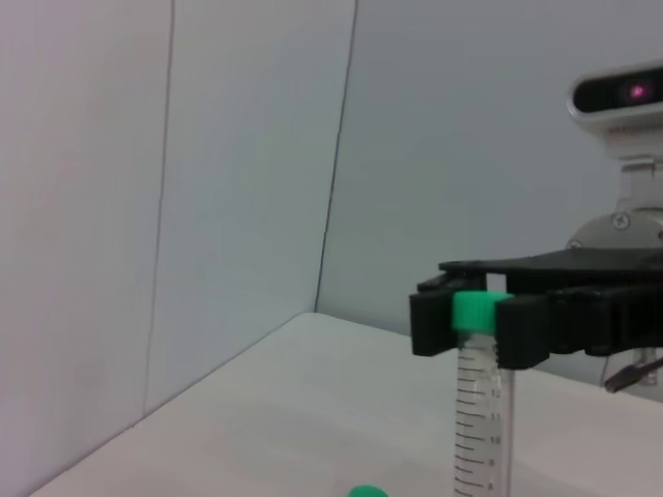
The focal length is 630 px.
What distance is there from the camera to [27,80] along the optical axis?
14.23 inches

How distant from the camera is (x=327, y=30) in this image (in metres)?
0.74

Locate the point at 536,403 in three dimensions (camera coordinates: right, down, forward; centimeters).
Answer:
(23.5, 16.9, 70.6)

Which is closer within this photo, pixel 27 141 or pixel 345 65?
pixel 27 141

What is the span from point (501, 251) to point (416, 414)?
26.1cm

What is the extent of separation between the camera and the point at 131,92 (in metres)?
0.45

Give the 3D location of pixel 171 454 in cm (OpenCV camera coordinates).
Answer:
(-12.3, 16.3, 50.9)

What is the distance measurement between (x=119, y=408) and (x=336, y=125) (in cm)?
45.9

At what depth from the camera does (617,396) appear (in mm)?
759

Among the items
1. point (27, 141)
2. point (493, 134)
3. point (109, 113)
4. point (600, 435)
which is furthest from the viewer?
point (493, 134)

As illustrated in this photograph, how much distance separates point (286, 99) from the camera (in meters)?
0.68

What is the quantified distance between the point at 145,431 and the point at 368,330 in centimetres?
38.2

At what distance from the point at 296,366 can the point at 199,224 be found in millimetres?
221

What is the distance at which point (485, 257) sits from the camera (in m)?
0.80

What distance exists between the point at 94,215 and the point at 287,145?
0.30 metres

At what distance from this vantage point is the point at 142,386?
0.54 metres

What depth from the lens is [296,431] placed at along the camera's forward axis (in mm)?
571

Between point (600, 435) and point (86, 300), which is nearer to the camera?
point (86, 300)

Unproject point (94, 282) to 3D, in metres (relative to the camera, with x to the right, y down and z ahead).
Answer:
(-0.164, 0.022, 0.455)

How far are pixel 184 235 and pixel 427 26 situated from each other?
428 millimetres

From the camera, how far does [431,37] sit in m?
0.78

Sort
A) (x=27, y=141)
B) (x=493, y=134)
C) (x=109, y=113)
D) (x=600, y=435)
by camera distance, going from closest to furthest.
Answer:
(x=27, y=141) < (x=109, y=113) < (x=600, y=435) < (x=493, y=134)

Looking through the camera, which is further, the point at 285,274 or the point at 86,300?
the point at 285,274
